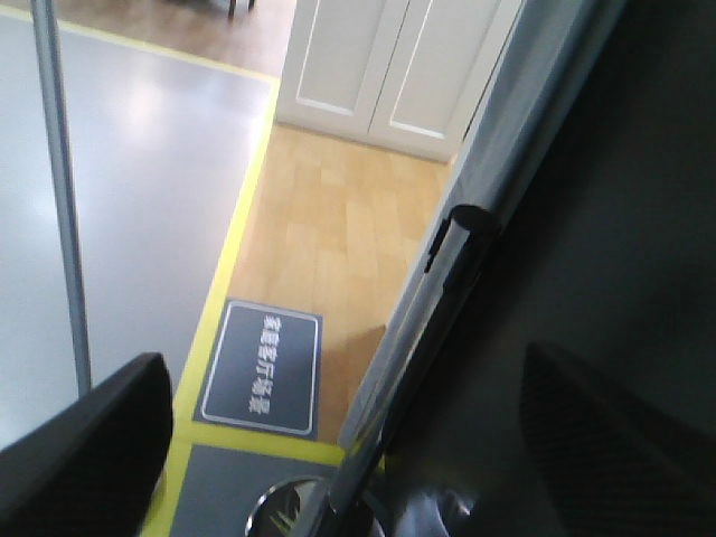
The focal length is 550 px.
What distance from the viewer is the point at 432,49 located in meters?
2.579

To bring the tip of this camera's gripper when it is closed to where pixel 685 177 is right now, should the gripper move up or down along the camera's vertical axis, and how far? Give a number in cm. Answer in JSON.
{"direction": "up", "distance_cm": 9.8}

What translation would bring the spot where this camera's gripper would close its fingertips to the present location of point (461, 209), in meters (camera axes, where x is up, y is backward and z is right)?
(0.072, -0.557, 0.143)

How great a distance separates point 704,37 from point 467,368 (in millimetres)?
617

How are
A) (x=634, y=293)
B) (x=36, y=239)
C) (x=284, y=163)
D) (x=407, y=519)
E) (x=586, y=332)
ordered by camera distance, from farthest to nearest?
(x=284, y=163)
(x=36, y=239)
(x=407, y=519)
(x=586, y=332)
(x=634, y=293)

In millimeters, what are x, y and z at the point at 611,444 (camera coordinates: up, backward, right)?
(-31, -86, 41)

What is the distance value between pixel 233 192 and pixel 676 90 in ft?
5.674

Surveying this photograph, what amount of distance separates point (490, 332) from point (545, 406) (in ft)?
2.771

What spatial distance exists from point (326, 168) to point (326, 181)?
0.126m

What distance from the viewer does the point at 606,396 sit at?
9.2 centimetres

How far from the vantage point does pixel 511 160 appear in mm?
812

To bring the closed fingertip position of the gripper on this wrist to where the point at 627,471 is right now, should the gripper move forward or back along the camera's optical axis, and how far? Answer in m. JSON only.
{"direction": "back", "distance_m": 0.039}

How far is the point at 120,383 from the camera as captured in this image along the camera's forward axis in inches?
3.94

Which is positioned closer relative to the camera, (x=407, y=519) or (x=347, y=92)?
(x=407, y=519)

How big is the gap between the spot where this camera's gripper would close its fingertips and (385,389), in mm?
754

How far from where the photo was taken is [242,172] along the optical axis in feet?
7.456

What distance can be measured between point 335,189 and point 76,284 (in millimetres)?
1589

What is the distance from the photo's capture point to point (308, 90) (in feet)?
8.712

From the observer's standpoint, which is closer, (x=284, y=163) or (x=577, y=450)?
(x=577, y=450)

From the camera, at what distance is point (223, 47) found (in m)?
3.369

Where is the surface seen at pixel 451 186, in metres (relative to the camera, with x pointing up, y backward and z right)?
(0.099, -0.945, 0.182)

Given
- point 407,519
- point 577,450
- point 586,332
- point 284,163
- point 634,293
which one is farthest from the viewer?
point 284,163

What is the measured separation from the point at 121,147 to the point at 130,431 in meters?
2.312

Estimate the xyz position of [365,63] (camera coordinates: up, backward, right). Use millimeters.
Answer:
(853, -2603, 96)

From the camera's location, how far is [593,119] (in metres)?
0.739

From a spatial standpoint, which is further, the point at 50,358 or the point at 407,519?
the point at 50,358

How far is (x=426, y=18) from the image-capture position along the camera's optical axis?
2495 millimetres
